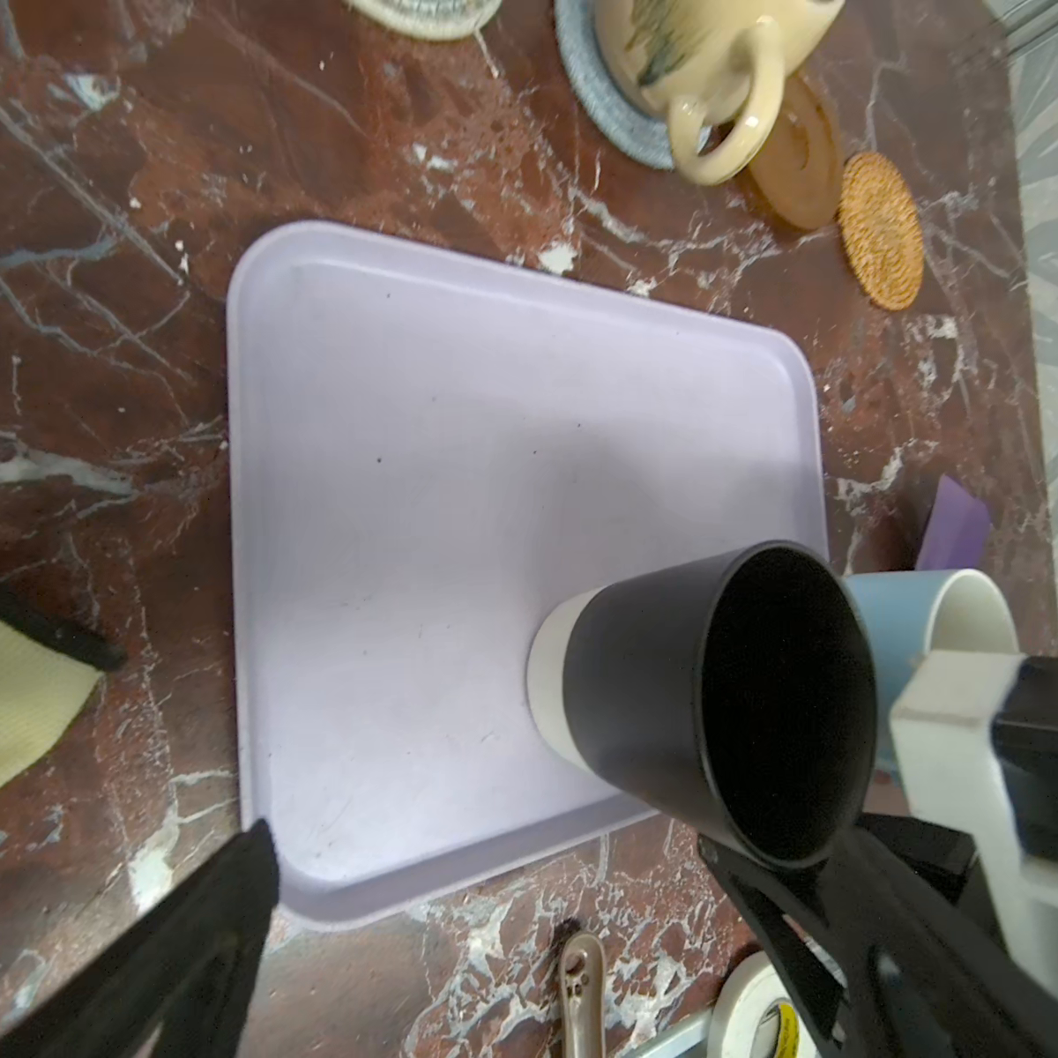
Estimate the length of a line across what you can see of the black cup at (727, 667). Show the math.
Physical size ≈ 9.2 cm
Edge pixels: (653, 806), (794, 544)
Apparent size = √((794 − 653)² + (806 − 544)²) = 298 px
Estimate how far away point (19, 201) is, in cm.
17.3
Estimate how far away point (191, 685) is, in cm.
18.6
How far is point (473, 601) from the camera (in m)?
0.237
